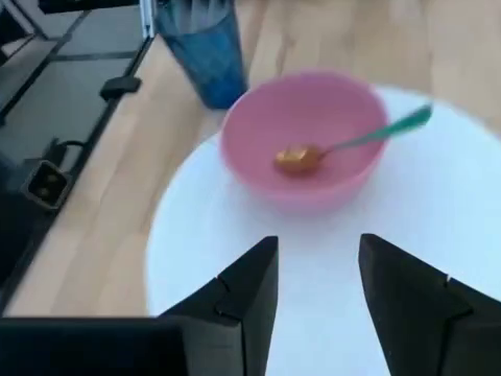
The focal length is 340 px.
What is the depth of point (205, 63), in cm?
37.3
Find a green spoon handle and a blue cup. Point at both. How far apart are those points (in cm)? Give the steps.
Green spoon handle: pixel (420, 116), depth ~ 25.1 cm
Blue cup: pixel (187, 20), depth ~ 39.5 cm
Difference in the image plane ~ 25.9 cm
Depth difference = 39.5 - 25.1 = 14.4 cm
Total distance = sqrt(difference in the image plane**2 + depth difference**2) = sqrt(25.9**2 + 14.4**2) = 29.6 cm
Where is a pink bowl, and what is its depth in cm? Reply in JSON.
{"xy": [315, 108], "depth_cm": 35.0}
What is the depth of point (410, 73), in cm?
41.7
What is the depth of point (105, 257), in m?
0.341
